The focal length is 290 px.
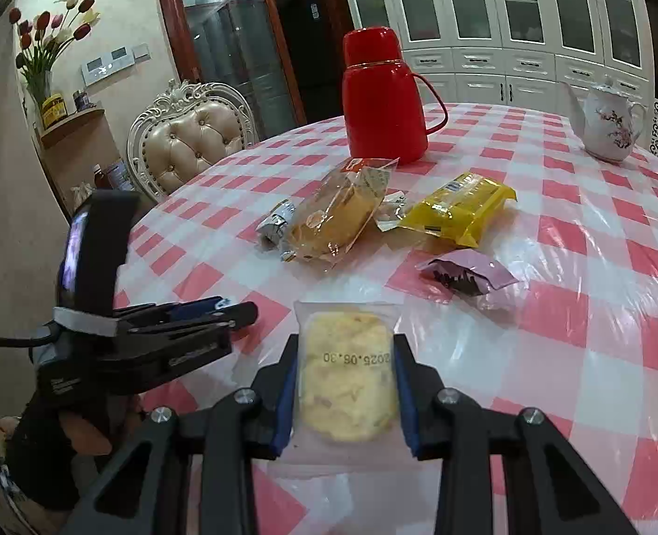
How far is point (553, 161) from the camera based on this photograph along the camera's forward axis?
1.124ft

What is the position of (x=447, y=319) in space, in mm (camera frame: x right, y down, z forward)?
(84, 37, 190)

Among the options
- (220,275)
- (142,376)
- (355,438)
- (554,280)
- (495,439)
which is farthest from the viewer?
(220,275)

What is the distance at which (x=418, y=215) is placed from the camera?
242 mm

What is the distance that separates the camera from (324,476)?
129mm

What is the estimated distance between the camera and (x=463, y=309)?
192 millimetres

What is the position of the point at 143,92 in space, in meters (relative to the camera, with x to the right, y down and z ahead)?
(-0.817, -0.746, 0.872)

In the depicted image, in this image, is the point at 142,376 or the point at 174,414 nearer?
the point at 174,414

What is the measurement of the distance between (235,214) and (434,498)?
42.9cm

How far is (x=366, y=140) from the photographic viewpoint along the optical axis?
41.9cm

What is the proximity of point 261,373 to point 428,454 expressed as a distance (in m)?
0.061

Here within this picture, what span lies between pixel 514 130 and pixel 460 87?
1612mm

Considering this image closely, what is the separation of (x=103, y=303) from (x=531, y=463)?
0.175 meters

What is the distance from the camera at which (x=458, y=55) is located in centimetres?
147.5

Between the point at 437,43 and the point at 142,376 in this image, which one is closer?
the point at 142,376

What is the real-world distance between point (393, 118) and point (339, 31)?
2.212 m

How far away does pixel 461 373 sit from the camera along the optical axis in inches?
6.12

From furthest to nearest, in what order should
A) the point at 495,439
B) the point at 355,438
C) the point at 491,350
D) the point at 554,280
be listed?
the point at 554,280
the point at 491,350
the point at 355,438
the point at 495,439

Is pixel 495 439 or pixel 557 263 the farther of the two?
pixel 557 263

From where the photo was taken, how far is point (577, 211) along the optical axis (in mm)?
238

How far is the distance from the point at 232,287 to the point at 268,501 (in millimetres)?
209

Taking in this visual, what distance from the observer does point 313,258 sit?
28.6 cm

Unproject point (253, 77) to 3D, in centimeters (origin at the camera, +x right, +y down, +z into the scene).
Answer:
(-56.8, -135.9, 168.5)
